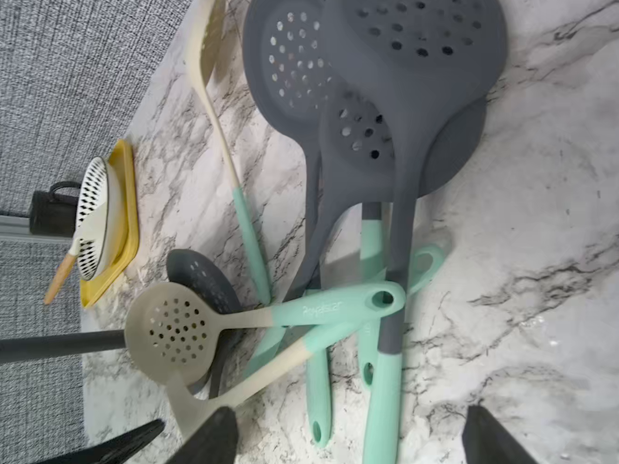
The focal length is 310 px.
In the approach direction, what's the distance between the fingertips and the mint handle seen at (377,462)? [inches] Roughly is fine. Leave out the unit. 2
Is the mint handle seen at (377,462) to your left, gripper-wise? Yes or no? No
